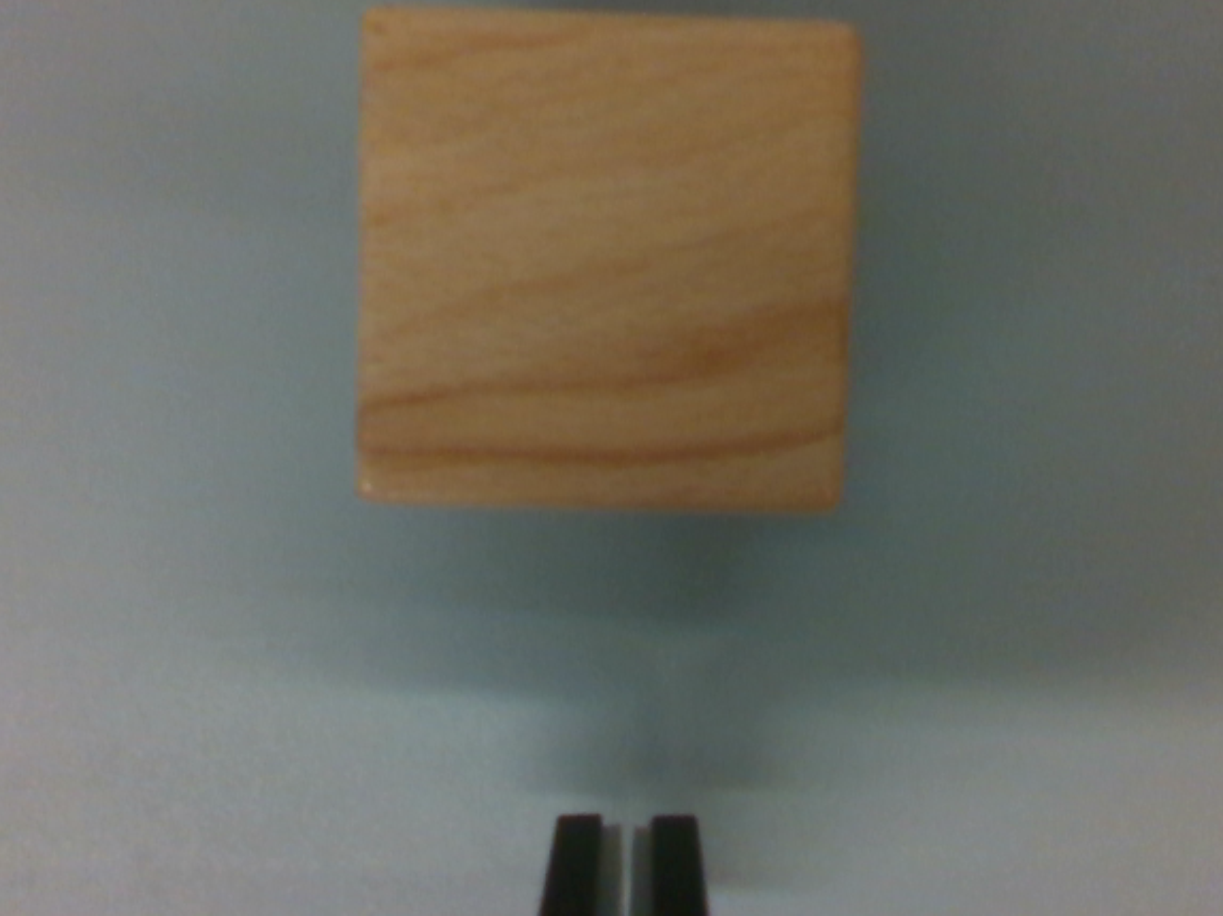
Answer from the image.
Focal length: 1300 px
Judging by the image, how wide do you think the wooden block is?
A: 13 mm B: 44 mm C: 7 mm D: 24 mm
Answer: B
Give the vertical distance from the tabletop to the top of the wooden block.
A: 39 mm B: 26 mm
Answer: A
